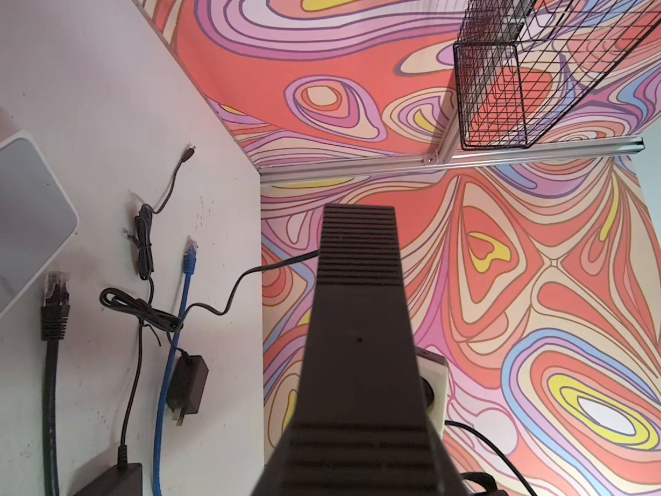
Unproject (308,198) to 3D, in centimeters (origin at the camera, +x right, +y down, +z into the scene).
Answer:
(-5.0, -11.9, 90.8)

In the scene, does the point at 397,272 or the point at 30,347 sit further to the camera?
the point at 30,347

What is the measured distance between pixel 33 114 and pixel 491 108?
633 millimetres

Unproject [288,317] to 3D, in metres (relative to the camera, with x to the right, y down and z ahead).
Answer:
(-0.094, 0.148, 0.858)

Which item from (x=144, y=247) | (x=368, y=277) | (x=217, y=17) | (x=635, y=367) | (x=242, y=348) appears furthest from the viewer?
(x=635, y=367)

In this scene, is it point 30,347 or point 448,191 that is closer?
point 30,347

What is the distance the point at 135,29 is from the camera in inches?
15.42

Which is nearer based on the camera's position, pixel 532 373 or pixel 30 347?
pixel 30 347

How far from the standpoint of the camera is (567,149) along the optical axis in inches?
33.21

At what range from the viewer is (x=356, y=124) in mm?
742

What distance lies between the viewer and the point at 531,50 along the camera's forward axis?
1.801 ft

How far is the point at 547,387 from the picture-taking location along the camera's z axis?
0.768 metres

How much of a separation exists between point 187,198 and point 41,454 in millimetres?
295

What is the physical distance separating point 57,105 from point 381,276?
315mm

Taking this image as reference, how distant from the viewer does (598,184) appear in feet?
2.749

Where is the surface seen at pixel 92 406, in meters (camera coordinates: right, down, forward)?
(-0.187, 0.117, 0.311)

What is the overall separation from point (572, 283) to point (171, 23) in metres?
0.905

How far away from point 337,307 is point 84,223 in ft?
0.996

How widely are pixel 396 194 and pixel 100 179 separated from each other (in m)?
0.671

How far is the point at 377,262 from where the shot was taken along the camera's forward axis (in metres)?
0.094

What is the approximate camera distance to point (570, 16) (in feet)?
1.605

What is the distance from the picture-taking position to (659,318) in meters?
0.764

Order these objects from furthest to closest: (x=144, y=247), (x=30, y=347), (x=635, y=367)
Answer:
1. (x=635, y=367)
2. (x=144, y=247)
3. (x=30, y=347)
